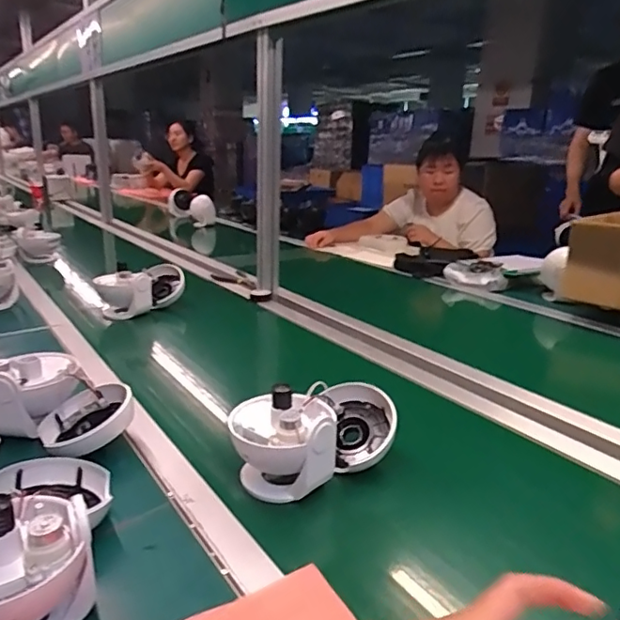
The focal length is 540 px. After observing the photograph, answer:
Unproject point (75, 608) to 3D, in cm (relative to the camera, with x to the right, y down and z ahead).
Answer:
(-18.5, 23.5, 42.8)

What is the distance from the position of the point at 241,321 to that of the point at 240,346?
0.190 feet

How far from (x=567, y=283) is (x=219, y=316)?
2.610 ft

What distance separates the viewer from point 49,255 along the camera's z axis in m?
1.671

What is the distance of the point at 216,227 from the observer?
230.1cm

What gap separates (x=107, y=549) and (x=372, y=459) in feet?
0.948

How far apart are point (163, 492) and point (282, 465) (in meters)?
0.136

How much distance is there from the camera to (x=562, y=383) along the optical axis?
3.895 feet

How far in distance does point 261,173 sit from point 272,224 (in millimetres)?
148

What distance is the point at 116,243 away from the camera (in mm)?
2376

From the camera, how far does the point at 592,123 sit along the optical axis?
7.280 feet

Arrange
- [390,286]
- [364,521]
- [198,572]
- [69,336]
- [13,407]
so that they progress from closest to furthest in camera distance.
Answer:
[198,572] < [13,407] < [364,521] < [69,336] < [390,286]

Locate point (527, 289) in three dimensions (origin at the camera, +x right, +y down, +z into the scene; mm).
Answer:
(570, -53, 1420)

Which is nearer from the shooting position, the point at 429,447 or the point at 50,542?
the point at 50,542

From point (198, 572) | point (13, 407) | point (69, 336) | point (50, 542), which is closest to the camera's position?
point (50, 542)

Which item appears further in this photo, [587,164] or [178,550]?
[587,164]

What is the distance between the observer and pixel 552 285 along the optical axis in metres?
1.359

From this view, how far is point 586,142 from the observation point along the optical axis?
203.5 cm

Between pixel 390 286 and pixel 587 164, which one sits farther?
pixel 587 164

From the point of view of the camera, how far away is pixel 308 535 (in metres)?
0.811

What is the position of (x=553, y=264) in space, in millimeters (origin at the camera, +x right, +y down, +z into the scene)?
(589, -110, 1309)

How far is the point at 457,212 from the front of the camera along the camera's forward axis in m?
1.976

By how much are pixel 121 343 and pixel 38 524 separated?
33.21 inches
